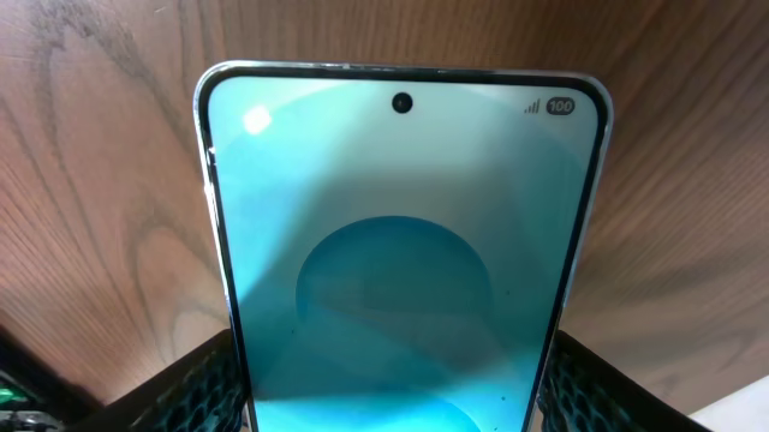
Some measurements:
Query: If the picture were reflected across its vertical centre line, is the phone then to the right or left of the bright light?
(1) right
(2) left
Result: (2)
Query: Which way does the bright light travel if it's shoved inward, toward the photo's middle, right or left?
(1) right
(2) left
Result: (1)
